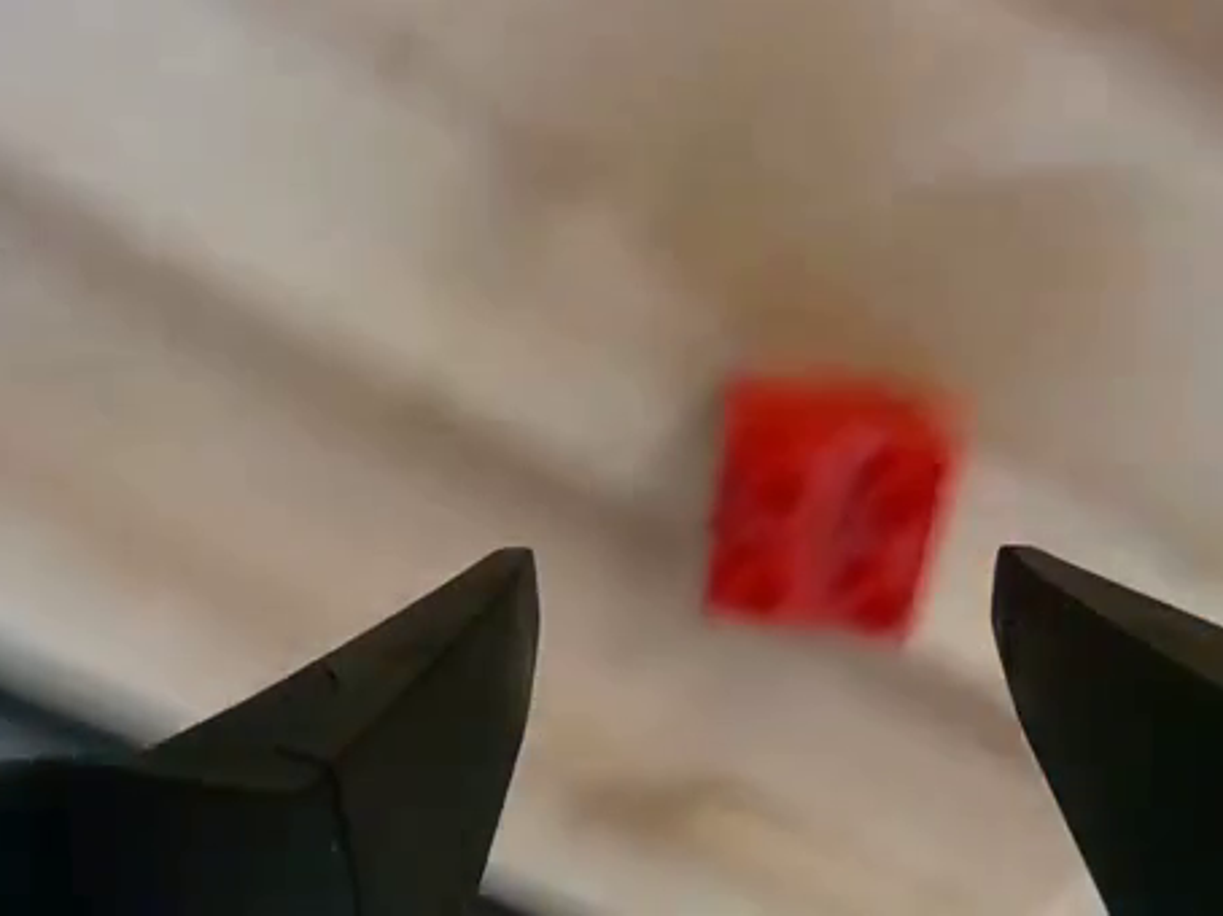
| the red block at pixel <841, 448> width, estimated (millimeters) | 31 |
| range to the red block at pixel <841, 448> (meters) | 0.12 |
